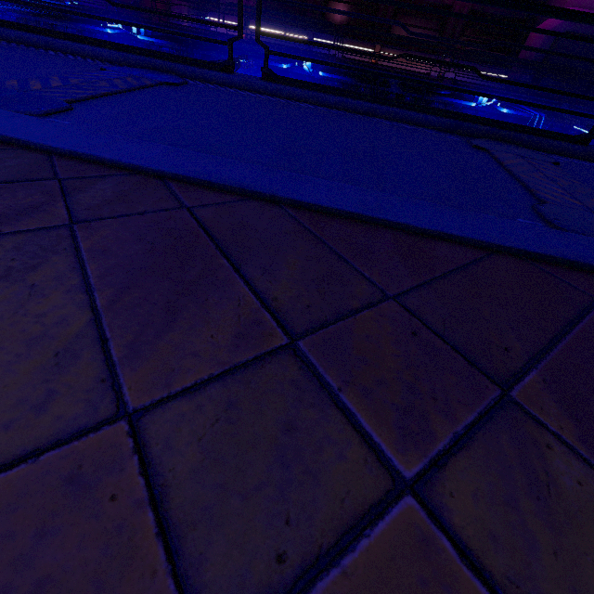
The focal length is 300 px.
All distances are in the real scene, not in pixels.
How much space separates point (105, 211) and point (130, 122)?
181 centimetres

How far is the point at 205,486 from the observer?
0.58m

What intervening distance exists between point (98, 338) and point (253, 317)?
416 mm

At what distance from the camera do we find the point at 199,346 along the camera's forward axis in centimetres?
81

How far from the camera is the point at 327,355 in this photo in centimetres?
85

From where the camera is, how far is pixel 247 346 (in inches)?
32.9

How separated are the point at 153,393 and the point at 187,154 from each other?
154cm

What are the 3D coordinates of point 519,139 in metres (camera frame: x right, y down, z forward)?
(3.17, -2.24, 4.24)

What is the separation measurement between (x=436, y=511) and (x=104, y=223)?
140 centimetres

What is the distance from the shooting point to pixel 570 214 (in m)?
2.30

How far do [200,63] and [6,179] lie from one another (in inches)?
172

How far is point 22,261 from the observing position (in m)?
0.96

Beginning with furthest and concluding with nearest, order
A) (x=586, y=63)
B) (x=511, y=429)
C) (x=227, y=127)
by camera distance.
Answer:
(x=586, y=63) > (x=227, y=127) > (x=511, y=429)

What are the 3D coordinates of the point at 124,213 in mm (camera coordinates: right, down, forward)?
(-726, -350, 1252)

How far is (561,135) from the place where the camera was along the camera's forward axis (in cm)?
426

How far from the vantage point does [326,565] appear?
516mm

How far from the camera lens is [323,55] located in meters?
16.2

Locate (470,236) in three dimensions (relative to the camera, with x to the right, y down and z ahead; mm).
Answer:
(869, -305, 1491)

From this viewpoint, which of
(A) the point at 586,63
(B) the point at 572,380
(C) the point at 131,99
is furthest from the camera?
(A) the point at 586,63

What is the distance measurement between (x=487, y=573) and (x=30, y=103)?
374 cm

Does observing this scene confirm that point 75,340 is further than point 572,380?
No

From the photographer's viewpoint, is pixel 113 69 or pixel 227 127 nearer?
pixel 227 127

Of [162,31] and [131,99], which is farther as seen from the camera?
[162,31]
